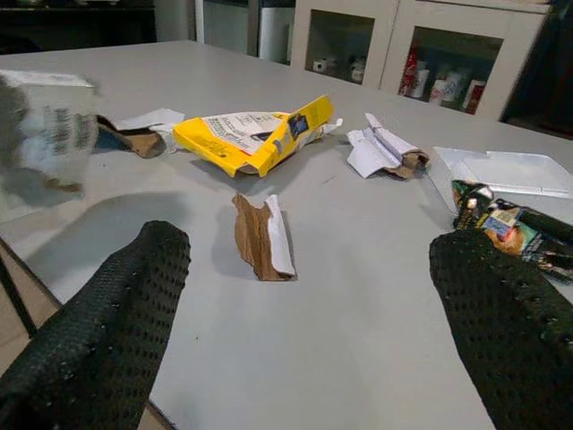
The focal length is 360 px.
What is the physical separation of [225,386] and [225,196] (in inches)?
7.62

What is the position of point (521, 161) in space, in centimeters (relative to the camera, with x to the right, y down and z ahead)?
(27.1, -5.8, 41.6)

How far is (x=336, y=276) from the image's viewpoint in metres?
0.274

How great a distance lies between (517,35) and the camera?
877 millimetres

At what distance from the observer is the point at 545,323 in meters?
0.060

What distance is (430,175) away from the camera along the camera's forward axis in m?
0.423

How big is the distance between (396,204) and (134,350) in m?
0.333

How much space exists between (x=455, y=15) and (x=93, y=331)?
112.7 cm

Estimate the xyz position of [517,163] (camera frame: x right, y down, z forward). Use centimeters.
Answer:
(26.2, -5.5, 41.0)

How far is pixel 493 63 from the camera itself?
0.968 metres

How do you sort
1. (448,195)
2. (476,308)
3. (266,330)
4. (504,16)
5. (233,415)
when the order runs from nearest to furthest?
1. (476,308)
2. (233,415)
3. (266,330)
4. (448,195)
5. (504,16)

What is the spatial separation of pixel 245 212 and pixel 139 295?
22.7 centimetres

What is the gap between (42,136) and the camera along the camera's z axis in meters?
0.220

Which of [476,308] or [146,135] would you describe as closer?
[476,308]

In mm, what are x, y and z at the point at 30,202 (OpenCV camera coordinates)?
(-172, -7, 243)

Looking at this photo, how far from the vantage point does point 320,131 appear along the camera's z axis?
0.469m

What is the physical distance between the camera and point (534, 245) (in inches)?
11.55

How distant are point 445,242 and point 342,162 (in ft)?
1.177

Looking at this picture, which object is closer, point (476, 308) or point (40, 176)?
point (476, 308)

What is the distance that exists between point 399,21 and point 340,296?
1.012 m

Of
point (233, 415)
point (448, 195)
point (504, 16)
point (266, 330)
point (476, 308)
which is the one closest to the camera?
point (476, 308)

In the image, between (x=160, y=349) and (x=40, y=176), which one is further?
(x=40, y=176)

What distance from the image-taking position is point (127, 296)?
66 millimetres
